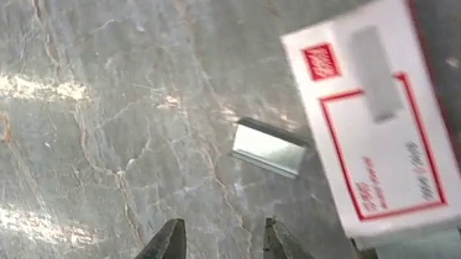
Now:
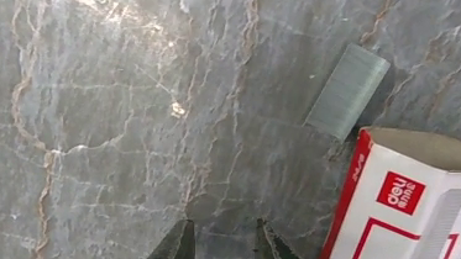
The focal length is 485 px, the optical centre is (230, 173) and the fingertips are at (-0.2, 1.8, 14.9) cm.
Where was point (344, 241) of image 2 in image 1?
[318, 133]
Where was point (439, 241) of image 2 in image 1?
[386, 84]
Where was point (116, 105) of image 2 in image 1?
[136, 117]
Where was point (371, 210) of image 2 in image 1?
[314, 91]
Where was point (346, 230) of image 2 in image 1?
[314, 122]
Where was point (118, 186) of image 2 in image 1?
[165, 180]
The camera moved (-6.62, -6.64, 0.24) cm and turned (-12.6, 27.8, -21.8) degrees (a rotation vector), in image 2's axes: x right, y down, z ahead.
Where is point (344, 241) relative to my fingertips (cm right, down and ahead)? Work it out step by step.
Same point in image 1: (318, 133)
Lens distortion: small
Without the rotation = (318, 133) rotated by (12.6, -27.8, 21.8) degrees = (112, 12)
Disparity in x = 112 - 344 = -232 px
Pixels from centre = 112 - 230 = -118 px
Depth = (focal length * move right - pixels from centre * move ahead) / disparity = (485 * (-6.62) - (-118) * 0.24) / (-232) = (-3210.7 - (-28.32)) / (-232) = -3182.38 / (-232) = 13.7 cm
Right of the camera = (x - centre x) * depth / focal length = (344 - 230) * 13.7 / 485 = 3.2 cm
Down from the camera = (y - centre y) * depth / focal length = (241 - 173) * 13.7 / 485 = 1.9 cm
Offset = (right, down, depth) - fingertips = (3.2, 1.9, 13.7) - (-0.2, 1.8, 14.9) = (3.4, 0.1, -1.2) cm
Between the fingers? maybe
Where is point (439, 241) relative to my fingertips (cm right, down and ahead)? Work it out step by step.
Same point in image 1: (386, 84)
Lens distortion: small
Without the rotation = (386, 84) rotated by (12.6, -27.8, 21.8) degrees = (194, -3)
Disparity in x = 194 - 439 = -245 px
Pixels from centre = 194 - 230 = -36 px
Depth = (focal length * move right - pixels from centre * move ahead) / disparity = (485 * (-6.62) - (-36) * 0.24) / (-245) = (-3210.7 - (-8.64)) / (-245) = -3202.06 / (-245) = 13.1 cm
Right of the camera = (x - centre x) * depth / focal length = (439 - 230) * 13.1 / 485 = 5.6 cm
Down from the camera = (y - centre y) * depth / focal length = (241 - 173) * 13.1 / 485 = 1.8 cm
Offset = (right, down, depth) - fingertips = (5.6, 1.8, 13.1) - (-0.2, 1.8, 14.9) = (5.8, 0.0, -1.8) cm
Between the fingers? no
